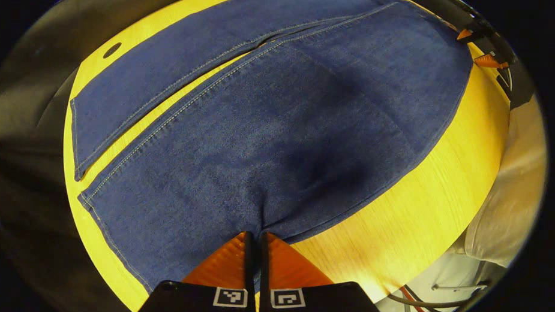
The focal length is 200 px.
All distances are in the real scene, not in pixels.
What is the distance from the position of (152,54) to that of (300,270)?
0.34 metres

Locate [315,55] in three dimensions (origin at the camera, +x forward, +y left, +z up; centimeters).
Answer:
(17.6, -4.3, 12.1)

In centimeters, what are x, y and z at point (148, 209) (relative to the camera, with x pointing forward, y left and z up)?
(14.7, 12.3, -5.9)

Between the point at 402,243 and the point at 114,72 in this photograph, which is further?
the point at 114,72

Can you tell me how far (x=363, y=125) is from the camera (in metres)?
0.15

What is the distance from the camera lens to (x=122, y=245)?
0.452 ft

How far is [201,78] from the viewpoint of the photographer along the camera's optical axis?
18.8 centimetres

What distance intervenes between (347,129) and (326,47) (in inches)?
4.48

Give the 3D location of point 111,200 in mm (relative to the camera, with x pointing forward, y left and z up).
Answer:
(152, 187, -57)

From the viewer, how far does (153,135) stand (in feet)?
0.55

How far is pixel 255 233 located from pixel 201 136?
0.346ft

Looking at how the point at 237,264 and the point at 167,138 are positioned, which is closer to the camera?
the point at 237,264

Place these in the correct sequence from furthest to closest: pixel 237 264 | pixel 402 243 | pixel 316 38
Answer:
pixel 316 38, pixel 402 243, pixel 237 264

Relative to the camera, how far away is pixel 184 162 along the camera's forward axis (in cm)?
15.7

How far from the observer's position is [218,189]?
148mm

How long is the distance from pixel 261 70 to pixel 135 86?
175mm

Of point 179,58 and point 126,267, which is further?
point 179,58

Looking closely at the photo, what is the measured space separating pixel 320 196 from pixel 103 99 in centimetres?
33.1

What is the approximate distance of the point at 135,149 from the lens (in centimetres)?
16.5

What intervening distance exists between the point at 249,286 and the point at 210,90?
0.614 ft

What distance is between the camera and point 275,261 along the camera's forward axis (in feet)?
0.31

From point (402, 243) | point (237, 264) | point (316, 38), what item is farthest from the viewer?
point (316, 38)

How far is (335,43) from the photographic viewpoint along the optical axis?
0.586 feet
